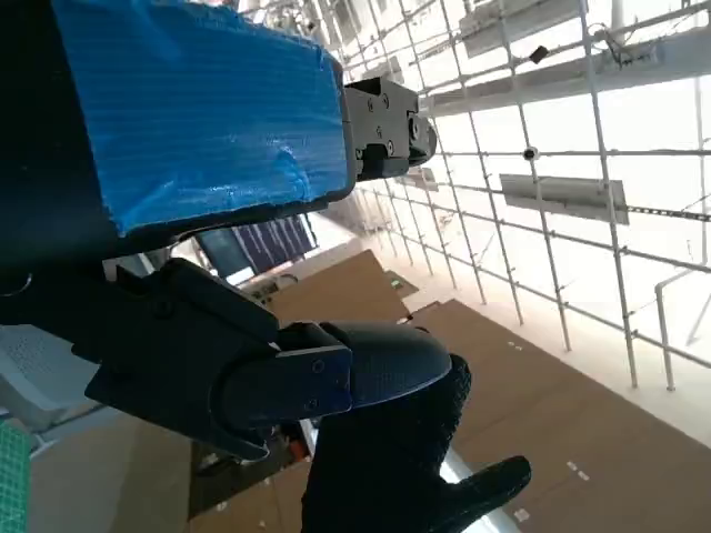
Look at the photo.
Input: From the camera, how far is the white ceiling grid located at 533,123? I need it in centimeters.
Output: ~273.3 centimeters.
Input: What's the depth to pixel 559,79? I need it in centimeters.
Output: ~239.5 centimeters.
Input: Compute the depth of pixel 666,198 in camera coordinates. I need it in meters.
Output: ~2.199 meters.
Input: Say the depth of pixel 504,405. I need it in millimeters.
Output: ~2307 millimeters.
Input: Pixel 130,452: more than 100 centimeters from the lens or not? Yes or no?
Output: Yes.
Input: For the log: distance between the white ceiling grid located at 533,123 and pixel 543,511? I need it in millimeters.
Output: ~2172 millimeters.
